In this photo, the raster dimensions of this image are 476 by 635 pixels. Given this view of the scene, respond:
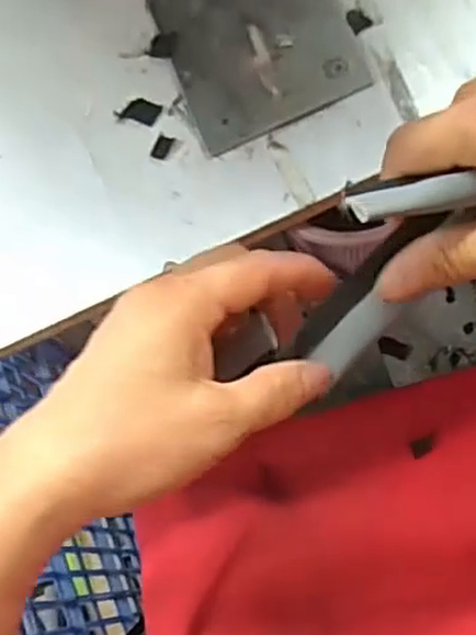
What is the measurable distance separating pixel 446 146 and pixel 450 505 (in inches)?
12.47

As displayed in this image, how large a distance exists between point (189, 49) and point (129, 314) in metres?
0.212

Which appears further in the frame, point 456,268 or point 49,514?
point 456,268

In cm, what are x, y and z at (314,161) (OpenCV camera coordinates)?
(4.0, -7.8, 39.7)

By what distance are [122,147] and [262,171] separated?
0.079 meters

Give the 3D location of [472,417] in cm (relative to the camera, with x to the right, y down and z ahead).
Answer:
(17.8, 7.6, 54.4)

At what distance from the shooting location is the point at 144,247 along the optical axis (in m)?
0.405

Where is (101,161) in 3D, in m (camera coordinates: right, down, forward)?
(-0.073, -0.081, 0.424)

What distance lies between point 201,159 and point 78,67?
0.092m

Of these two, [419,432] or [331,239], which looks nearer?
[331,239]

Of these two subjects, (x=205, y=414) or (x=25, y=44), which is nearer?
(x=205, y=414)

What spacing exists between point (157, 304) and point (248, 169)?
0.154 meters

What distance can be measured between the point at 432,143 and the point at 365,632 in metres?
0.322

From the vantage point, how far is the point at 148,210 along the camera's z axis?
41.2cm

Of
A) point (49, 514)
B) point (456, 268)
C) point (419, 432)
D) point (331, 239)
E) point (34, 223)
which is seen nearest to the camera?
point (49, 514)

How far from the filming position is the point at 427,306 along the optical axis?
108.0 cm

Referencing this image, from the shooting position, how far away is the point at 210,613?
48.0 cm

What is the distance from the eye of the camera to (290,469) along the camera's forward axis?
1.818 ft

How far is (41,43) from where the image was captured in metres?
0.455

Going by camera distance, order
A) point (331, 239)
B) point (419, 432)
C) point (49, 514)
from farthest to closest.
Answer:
point (419, 432), point (331, 239), point (49, 514)

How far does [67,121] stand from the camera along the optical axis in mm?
435

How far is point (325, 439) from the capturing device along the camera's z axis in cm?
57.1

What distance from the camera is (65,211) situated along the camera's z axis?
0.420 m
